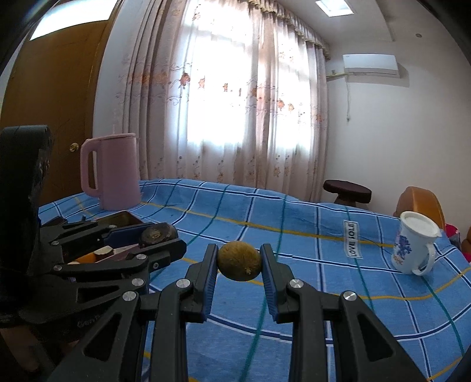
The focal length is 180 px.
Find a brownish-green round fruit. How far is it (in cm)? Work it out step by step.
Position in the image: (239, 261)
Edges: (239, 241), (239, 281)
Apparent size = 281 - 241 = 40 px
True size ≈ 2.5 cm
Distance = focal length × true size / apparent size = 180 × 2.5 / 40 = 11.2 cm
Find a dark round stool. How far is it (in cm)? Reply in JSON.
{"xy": [352, 194], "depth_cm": 167.4}
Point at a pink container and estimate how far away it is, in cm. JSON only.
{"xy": [118, 191], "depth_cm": 42.8}
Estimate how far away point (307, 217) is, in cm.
36.6
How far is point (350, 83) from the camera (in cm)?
173.5
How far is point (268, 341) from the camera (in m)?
0.143
